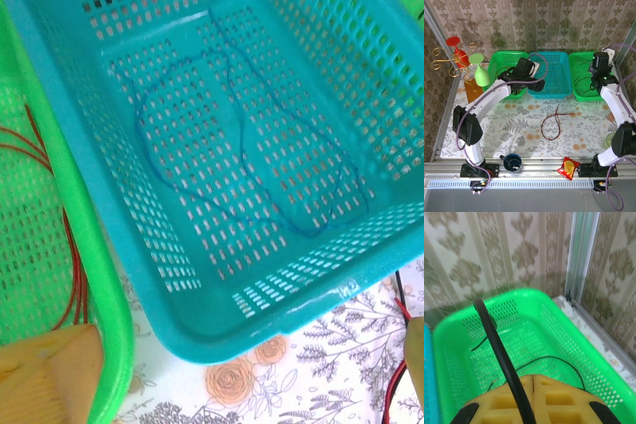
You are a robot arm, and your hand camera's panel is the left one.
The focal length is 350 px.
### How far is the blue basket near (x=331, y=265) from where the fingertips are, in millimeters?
It measures 144 millimetres.

